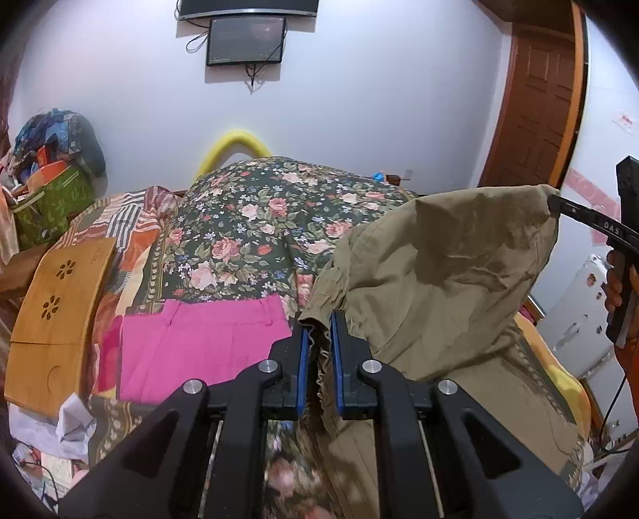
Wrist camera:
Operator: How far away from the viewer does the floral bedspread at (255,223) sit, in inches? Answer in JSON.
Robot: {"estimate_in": 21.2}
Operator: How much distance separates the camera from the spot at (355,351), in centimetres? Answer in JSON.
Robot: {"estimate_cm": 8.5}
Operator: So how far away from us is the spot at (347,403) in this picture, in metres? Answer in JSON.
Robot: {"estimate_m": 0.062}
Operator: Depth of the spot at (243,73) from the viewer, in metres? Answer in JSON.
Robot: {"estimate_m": 1.008}
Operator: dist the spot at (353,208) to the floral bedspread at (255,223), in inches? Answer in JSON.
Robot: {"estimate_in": 9.1}
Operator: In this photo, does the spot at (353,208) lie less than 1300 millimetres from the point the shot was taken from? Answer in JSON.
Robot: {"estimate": true}
